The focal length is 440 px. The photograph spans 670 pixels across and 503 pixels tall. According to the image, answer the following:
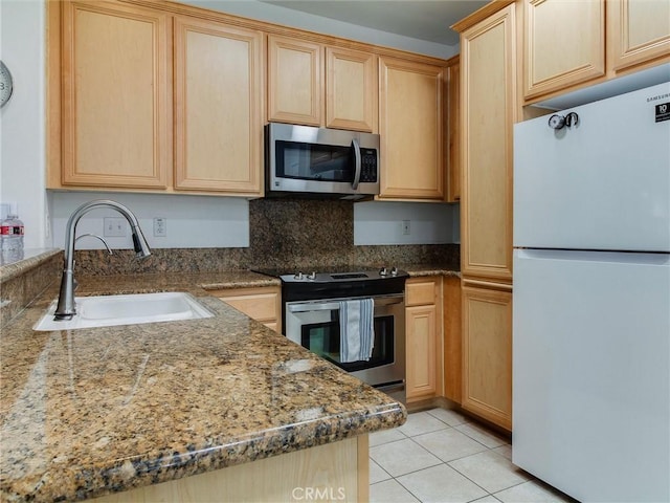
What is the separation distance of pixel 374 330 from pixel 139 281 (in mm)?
1307

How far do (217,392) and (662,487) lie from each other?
1598mm

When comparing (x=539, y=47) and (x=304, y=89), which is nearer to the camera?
(x=539, y=47)

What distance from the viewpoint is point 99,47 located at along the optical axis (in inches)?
87.3

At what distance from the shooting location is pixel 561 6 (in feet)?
6.31

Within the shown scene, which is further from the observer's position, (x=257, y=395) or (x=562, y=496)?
(x=562, y=496)

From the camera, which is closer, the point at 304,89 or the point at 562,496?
the point at 562,496

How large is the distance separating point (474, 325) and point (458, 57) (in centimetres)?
181

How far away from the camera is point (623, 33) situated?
1701mm

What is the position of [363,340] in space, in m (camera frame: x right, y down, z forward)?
(0.16, 0.50, 2.53)

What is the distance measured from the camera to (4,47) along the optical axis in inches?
75.9

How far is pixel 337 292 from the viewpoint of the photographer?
2.46 metres

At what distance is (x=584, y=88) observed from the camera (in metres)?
1.86

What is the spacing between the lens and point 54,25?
83.4 inches

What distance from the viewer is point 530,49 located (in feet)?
6.83

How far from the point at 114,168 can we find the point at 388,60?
179cm

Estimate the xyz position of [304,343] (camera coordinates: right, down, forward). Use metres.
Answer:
(-0.17, 0.50, 2.40)

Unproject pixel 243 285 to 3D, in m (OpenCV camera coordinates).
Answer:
(-0.47, 0.17, 2.26)

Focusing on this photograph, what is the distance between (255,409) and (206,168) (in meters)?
2.07

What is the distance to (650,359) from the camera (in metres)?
1.48

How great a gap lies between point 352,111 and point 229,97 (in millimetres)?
760

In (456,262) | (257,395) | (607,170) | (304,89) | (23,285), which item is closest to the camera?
(257,395)

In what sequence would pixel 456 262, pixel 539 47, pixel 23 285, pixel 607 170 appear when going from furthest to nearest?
1. pixel 456 262
2. pixel 539 47
3. pixel 607 170
4. pixel 23 285
